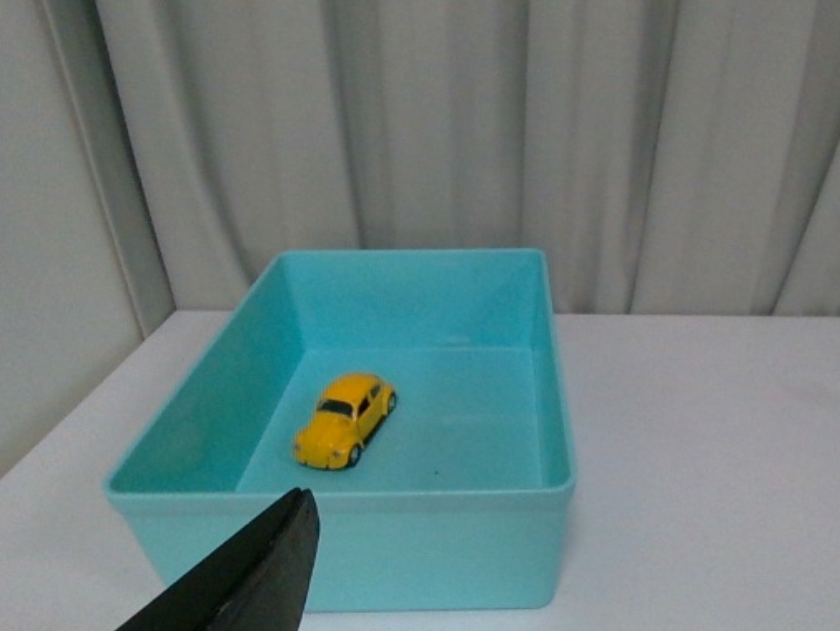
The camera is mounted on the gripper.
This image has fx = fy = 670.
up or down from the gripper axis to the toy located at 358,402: down
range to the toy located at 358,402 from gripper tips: 15.8 inches
